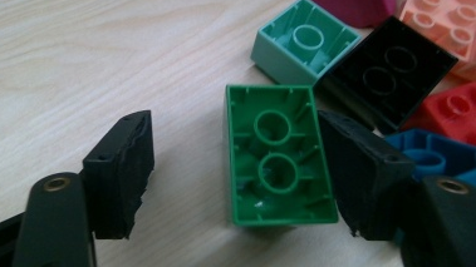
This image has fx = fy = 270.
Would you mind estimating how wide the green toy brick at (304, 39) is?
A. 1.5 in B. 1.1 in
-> A. 1.5 in
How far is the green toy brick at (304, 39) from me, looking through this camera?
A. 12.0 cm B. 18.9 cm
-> A. 12.0 cm
